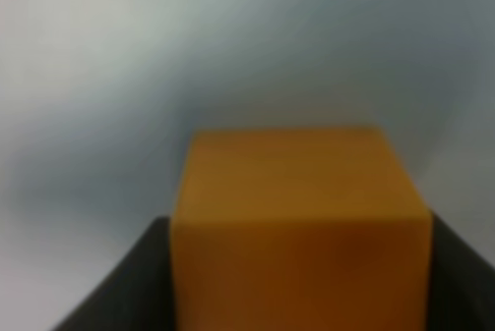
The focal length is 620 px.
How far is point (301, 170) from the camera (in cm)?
11.5
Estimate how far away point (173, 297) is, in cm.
10.0
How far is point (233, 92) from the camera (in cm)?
13.3
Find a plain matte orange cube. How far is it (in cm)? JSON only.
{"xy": [302, 228], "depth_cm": 9.8}
